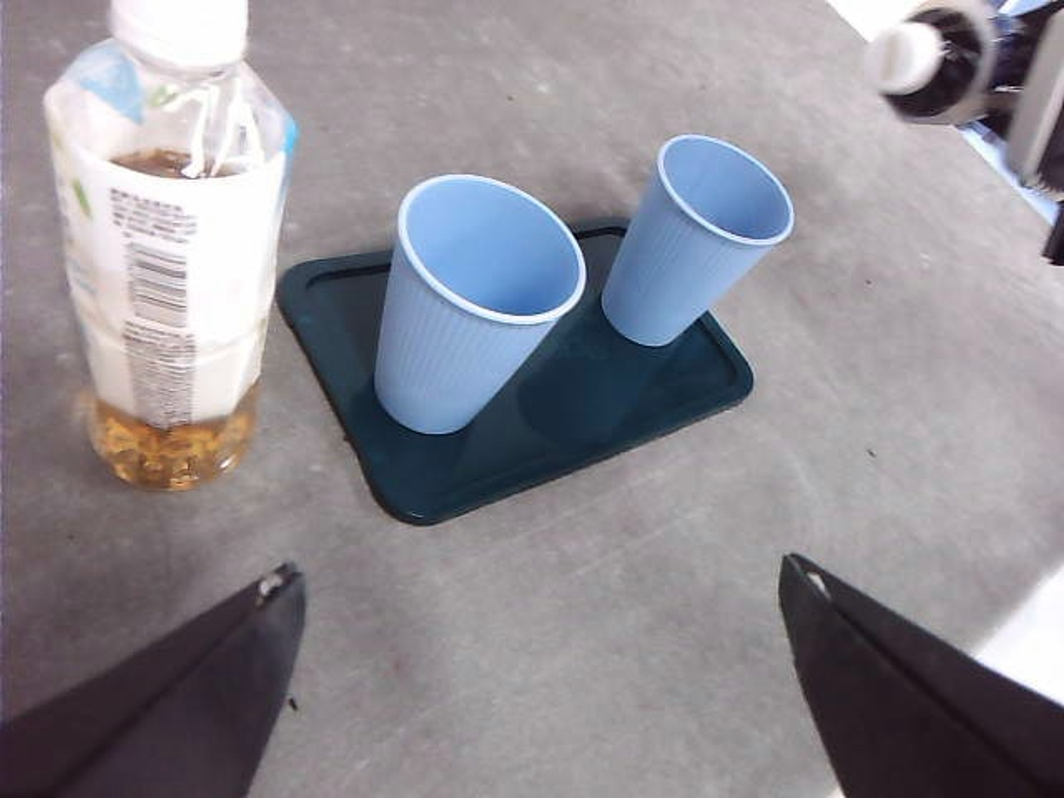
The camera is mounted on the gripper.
The blue cup at (659, 275) is approximately 7.2 cm in width.
The blue cup at (659, 275) lies at roughly 42.4 cm from the camera.
The longest side of the blue cup at (659, 275) is approximately 12.2 cm.
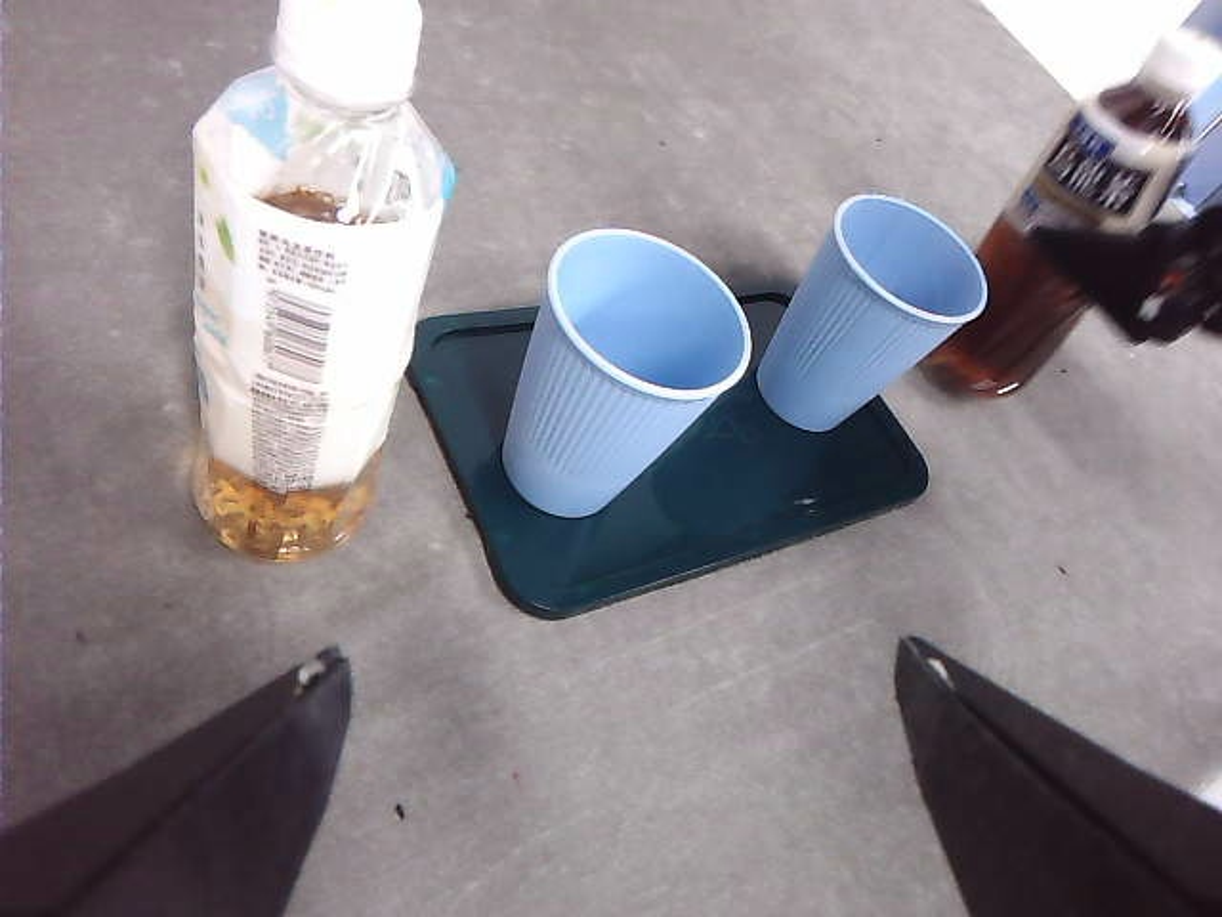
The bottle at (325, 180) lies at roughly 20.7 cm from the camera.
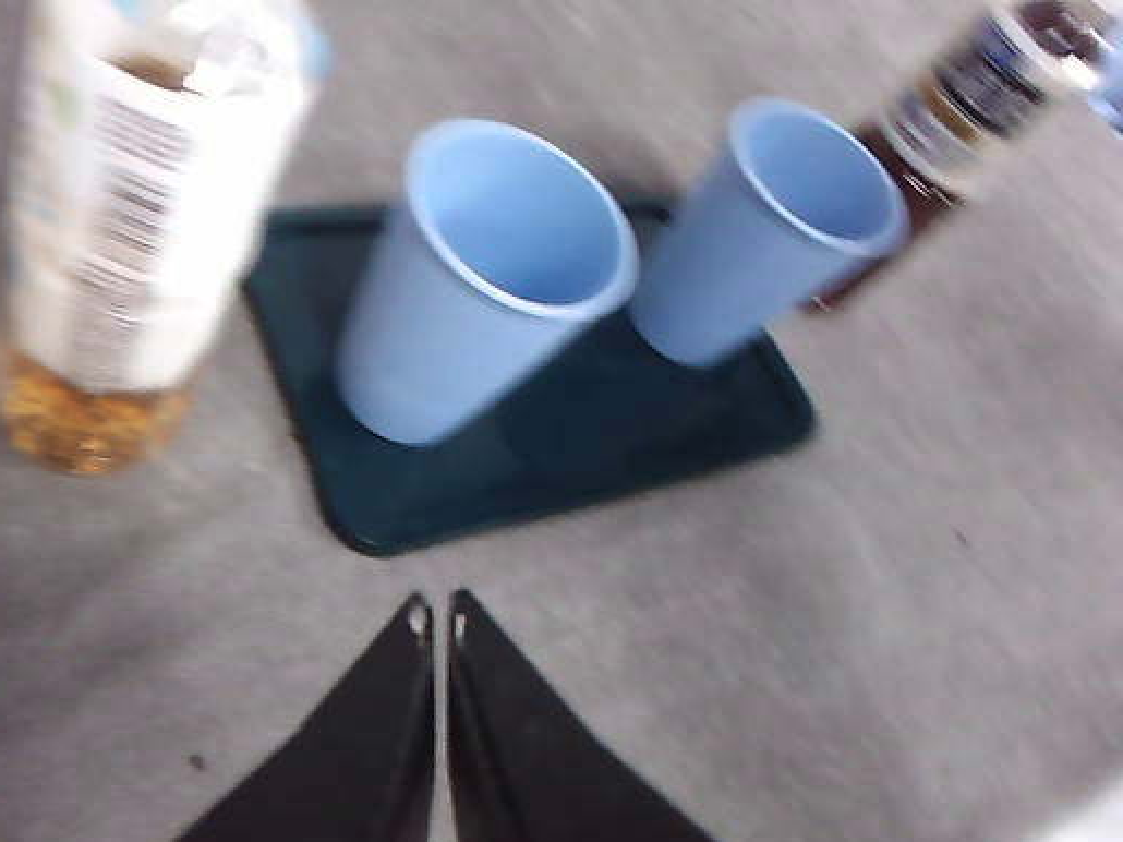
The blue cup at (504, 251) lies at roughly 37.8 cm from the camera.
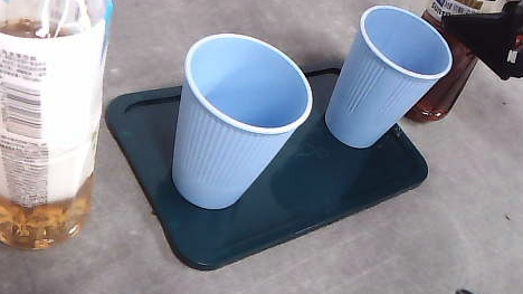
The dark tray lies at roughly 43.7 cm from the camera.
